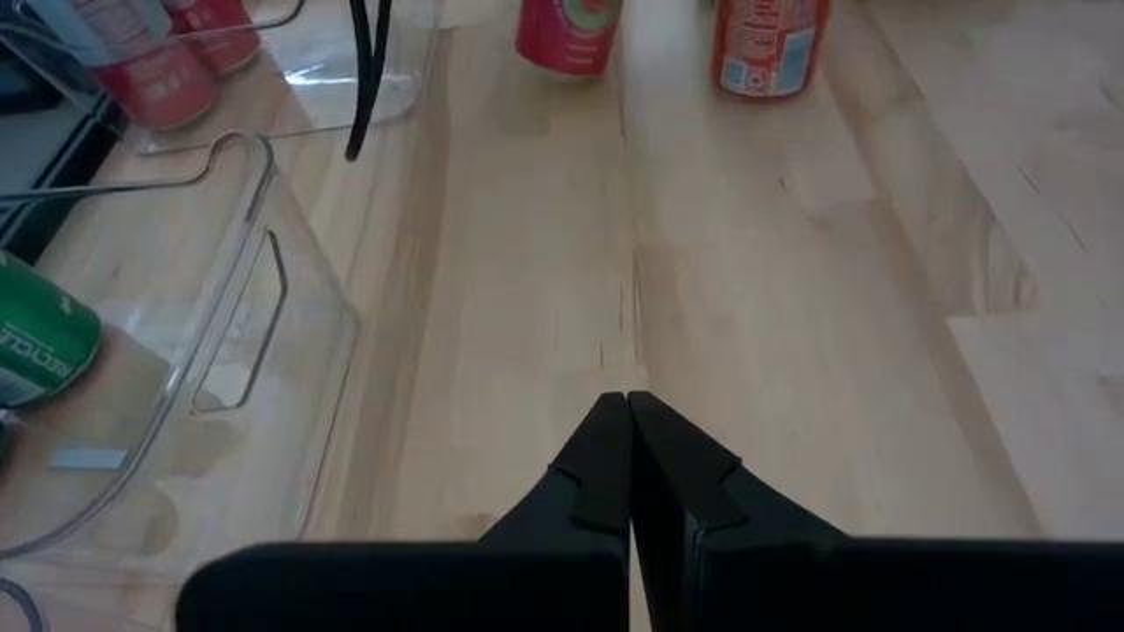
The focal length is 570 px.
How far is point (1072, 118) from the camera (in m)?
0.319
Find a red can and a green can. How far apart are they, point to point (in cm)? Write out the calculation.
Red can: at (766, 28), depth ≈ 32.6 cm
Green can: at (48, 325), depth ≈ 28.3 cm
Gap across the image ≈ 41.3 cm
Depth gap = 32.6 - 28.3 = 4.3 cm
Straight-line distance = √(gap across the image² + depth gap²) = √(41.3² + 4.3²) = 41.5 cm
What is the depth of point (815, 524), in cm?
6.0
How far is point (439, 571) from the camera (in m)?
0.035
